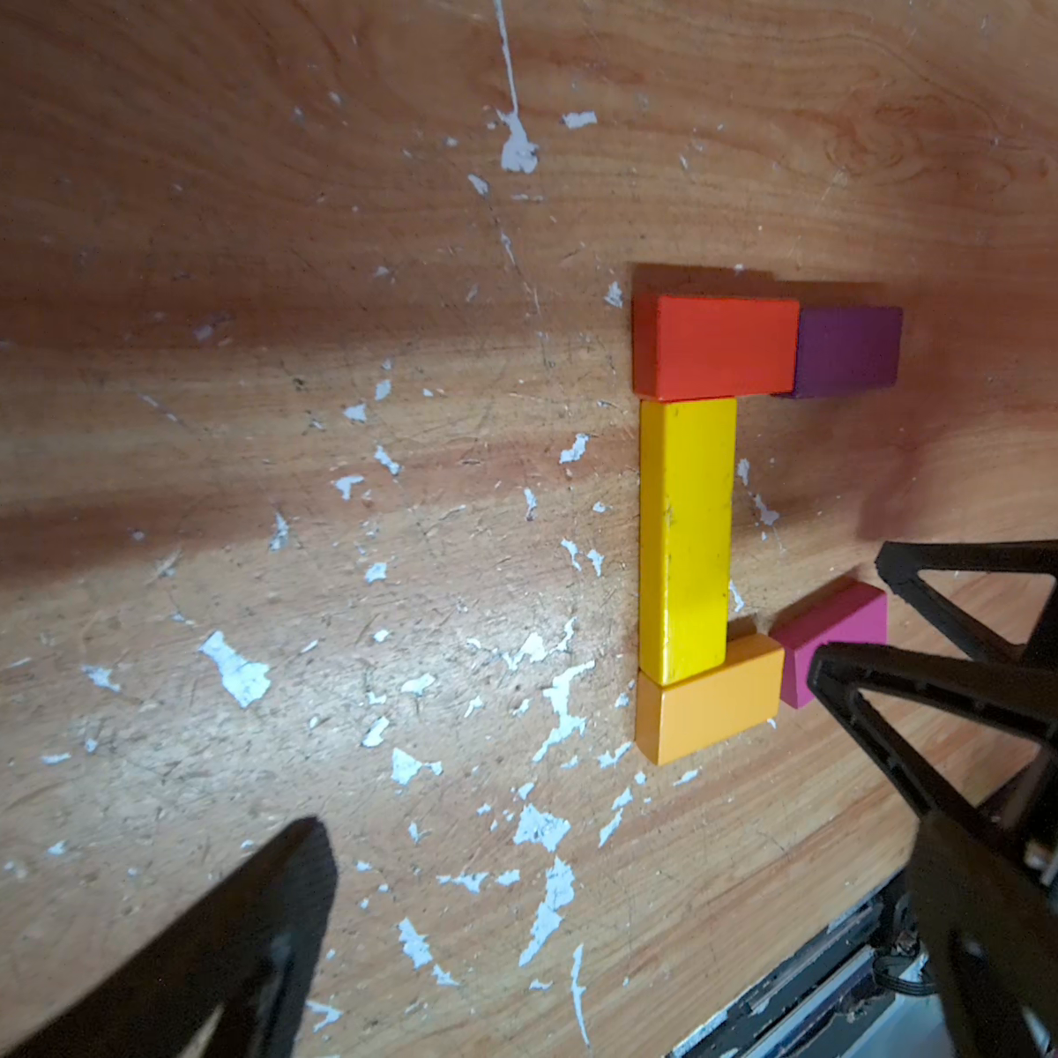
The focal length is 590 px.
At what distance from the camera does the yellow bar at pixel <688, 443> appear? [cm] Digits only.
Answer:
18.7
For a two-finger grasp, how wide is the yellow bar at pixel <688, 443>? [cm] Digits only.
Answer:
3.2
I need the length of the yellow bar at pixel <688, 443>. [cm] Digits only.
Answer:
8.9
Looking at this photo, what's the depth of the orange block at pixel <711, 346>? [cm] Digits only.
Answer:
18.2
Please report the distance between the lens and the purple block at pixel <846, 339>. [cm] Digits only.
Answer:
21.5
